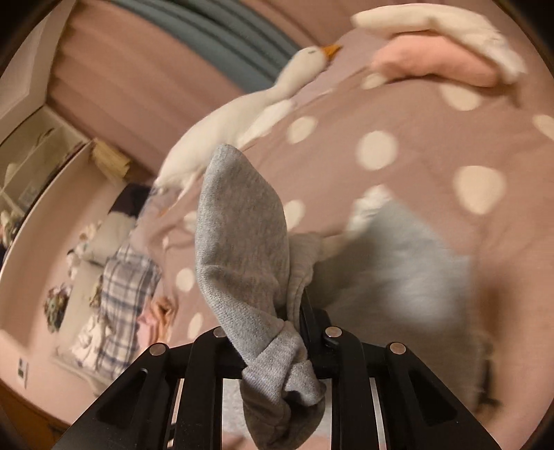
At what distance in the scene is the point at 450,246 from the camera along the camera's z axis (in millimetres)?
162

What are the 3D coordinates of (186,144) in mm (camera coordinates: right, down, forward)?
(-302, -312, 624)

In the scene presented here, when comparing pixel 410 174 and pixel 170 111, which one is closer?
pixel 410 174

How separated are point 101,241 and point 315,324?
4.974 ft

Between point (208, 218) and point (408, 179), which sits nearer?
point (208, 218)

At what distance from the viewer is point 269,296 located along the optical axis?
0.306ft

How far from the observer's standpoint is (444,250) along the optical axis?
0.544ft

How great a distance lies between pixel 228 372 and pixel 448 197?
0.861 ft

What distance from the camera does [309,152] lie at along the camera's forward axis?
0.384m

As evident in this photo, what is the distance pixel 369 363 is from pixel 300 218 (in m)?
0.316

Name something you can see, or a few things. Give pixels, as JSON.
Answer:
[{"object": "garment", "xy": [398, 262]}, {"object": "sleeve", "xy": [242, 242]}]

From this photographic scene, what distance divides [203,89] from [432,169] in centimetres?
124.2

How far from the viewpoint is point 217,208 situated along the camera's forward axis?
3.20 inches

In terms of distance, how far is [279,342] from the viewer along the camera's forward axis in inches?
2.81

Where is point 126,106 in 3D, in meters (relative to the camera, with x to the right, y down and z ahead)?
(-1.030, -0.894, 0.979)

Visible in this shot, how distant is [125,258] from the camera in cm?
96.2

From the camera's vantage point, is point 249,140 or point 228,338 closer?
point 228,338

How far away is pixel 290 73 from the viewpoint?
613 millimetres
